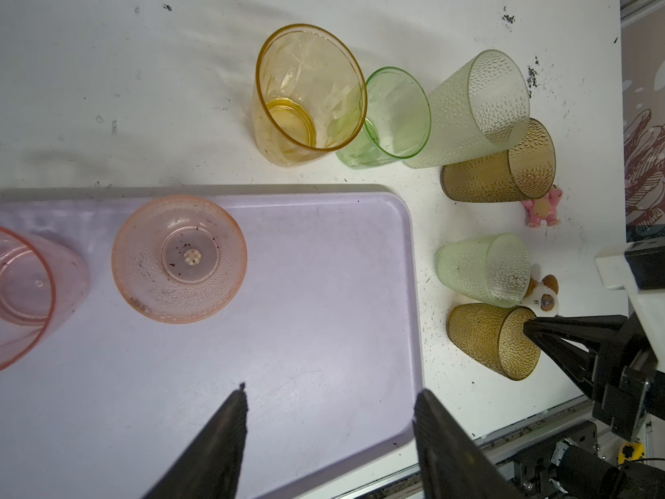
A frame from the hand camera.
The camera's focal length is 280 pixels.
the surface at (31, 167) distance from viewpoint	0.202 meters
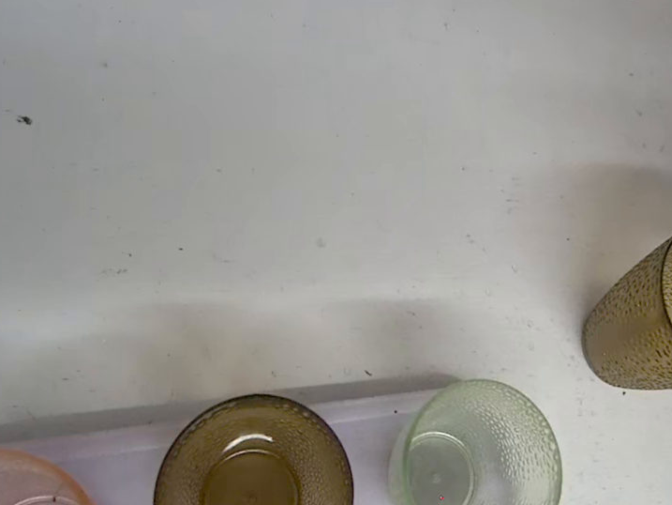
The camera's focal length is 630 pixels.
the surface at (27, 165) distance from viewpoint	0.361 meters
